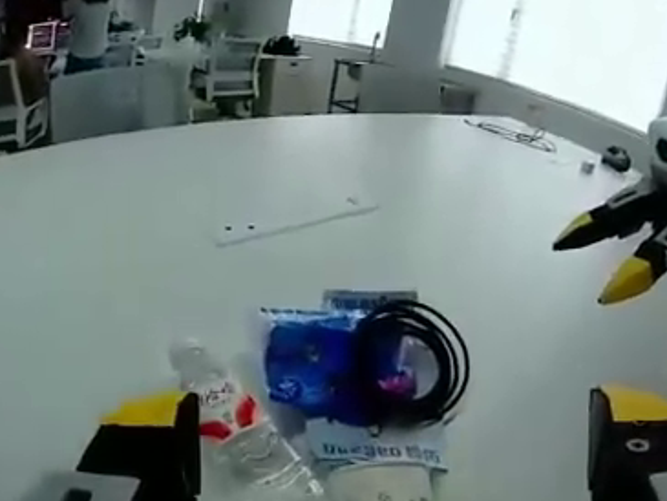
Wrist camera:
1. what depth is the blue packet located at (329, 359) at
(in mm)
309 millimeters.
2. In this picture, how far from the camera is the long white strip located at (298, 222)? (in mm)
577 millimeters.
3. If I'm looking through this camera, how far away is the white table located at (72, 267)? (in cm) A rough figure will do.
Roughly 41 centimeters.
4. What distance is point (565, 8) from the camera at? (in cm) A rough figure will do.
The depth is 180 centimeters.
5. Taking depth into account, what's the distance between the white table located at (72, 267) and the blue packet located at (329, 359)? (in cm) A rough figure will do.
35 centimeters
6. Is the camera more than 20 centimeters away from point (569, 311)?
yes
